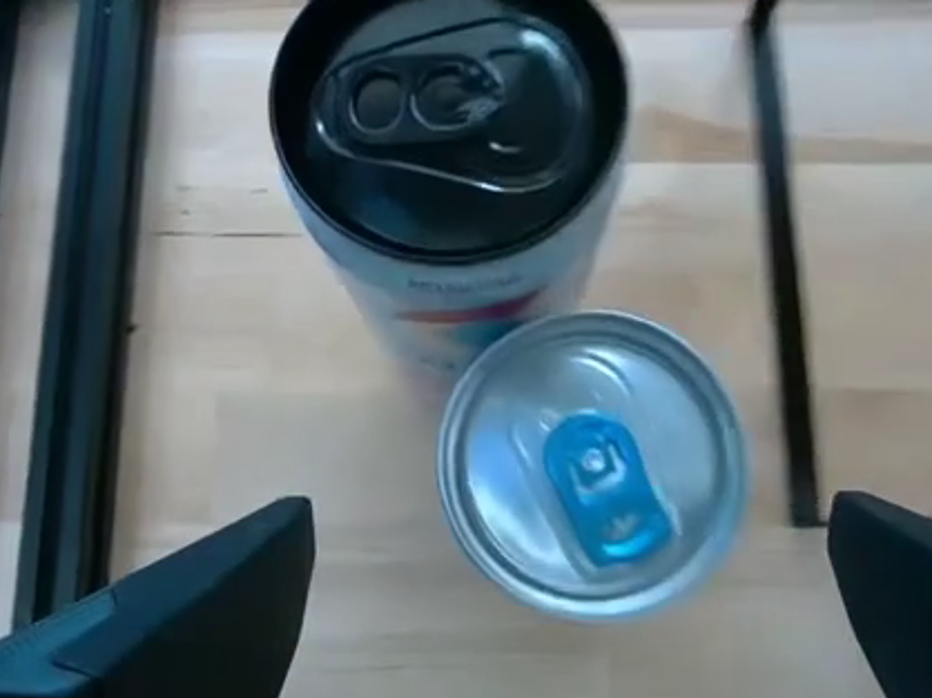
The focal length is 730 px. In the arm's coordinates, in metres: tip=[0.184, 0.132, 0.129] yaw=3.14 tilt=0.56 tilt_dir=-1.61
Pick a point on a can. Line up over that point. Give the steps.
Can: pixel (591, 460)
Where the gripper would land: (564, 535)
Offset right in the image ≈ 0.005 m
Offset up in the image ≈ 0.013 m
Image right, in the arm's axes = (cos(yaw), sin(yaw)) = (cos(3.14), sin(3.14)) = (-1.000, 0.002)
Image up, in the arm's axes = (-sin(yaw), cos(yaw)) = (-0.002, -1.000)
Move = offset right * image right + offset up * image up = 0.005 * (-1.000, 0.002) + 0.013 * (-0.002, -1.000) = (-0.005, -0.013) m
New position = tip + move = (0.184, 0.132) + (-0.005, -0.013) = (0.179, 0.119) m
Distance to move = sqrt((-0.005)^2 + (-0.013)^2) = 0.014 m
Lined up before the move (within 0.02 m)? 0.014 < 0.02, so yes
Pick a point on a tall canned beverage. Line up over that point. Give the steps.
Tall canned beverage: pixel (451, 99)
Where the gripper would land: (564, 535)
Offset right in the image ≈ -0.018 m
Offset up in the image ≈ 0.063 m
Image right, in the arm's axes = (cos(yaw), sin(yaw)) = (cos(3.14), sin(3.14)) = (-1.000, 0.002)
Image up, in the arm's axes = (-sin(yaw), cos(yaw)) = (-0.002, -1.000)
Move = offset right * image right + offset up * image up = -0.018 * (-1.000, 0.002) + 0.063 * (-0.002, -1.000) = (0.018, -0.063) m
New position = tip + move = (0.184, 0.132) + (0.018, -0.063) = (0.202, 0.069) m
Distance to move = sqrt(0.018^2 + (-0.063)^2) = 0.066 m
Lined up before the move (within 0.02 m)? 0.066 >= 0.02, so no
